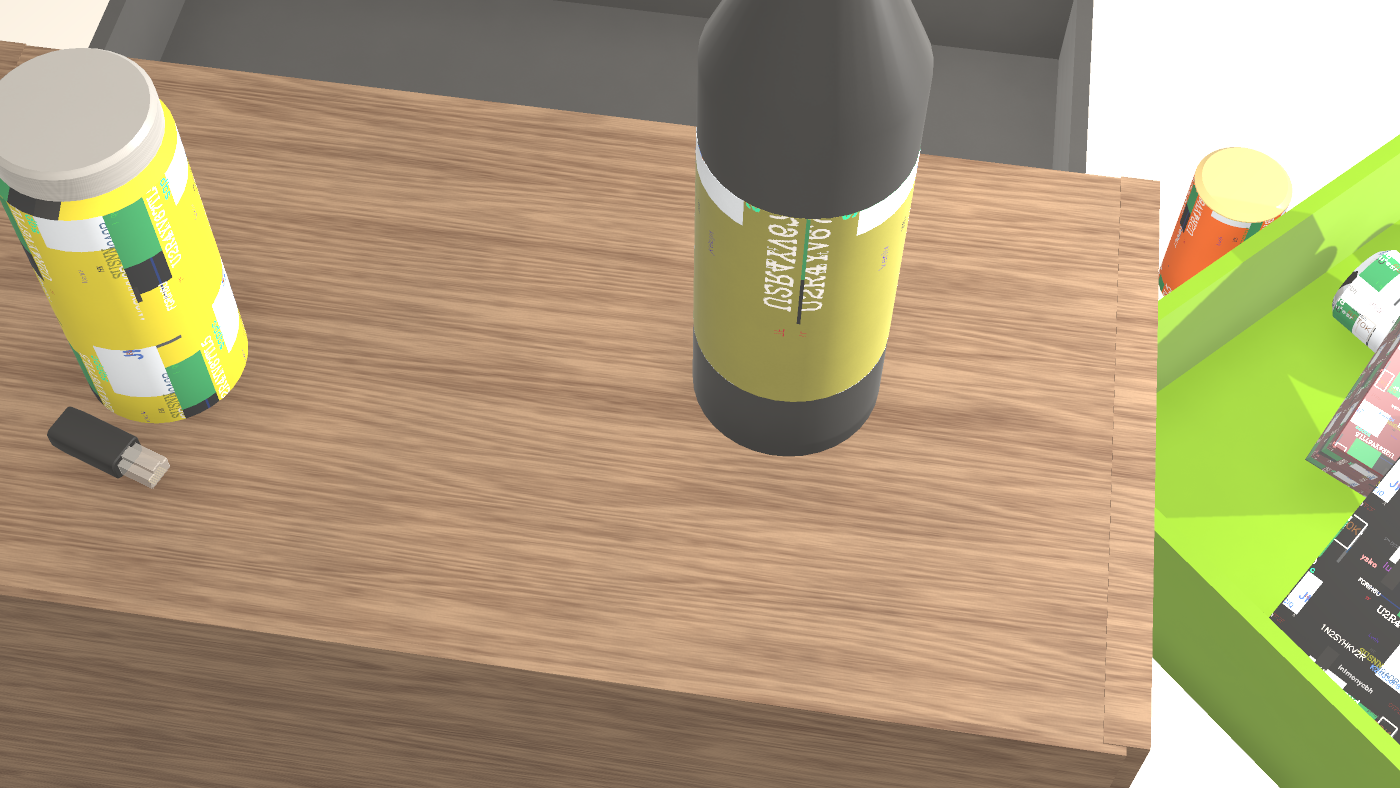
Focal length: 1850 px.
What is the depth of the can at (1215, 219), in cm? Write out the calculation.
True size ≈ 5.1 cm
Edges: (1191, 185), (1234, 247)
Apparent size = sqrt((1234 - 1191)^2 + (247 - 185)^2) = 75 px
Depth = focal length * true size / apparent size = 1850 * 5.1 / 75 = 125.8 cm
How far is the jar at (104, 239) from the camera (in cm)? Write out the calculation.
True size ≈ 6.2 cm
Edges: (31, 264), (203, 206)
Apparent size = sqrt((203 - 31)^2 + (264 - 206)^2) = 182 px
Depth = focal length * true size / apparent size = 1850 * 6.2 / 182 = 63.0 cm
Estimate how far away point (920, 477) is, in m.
0.725
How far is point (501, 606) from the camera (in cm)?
69.2
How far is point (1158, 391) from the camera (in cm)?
130.2
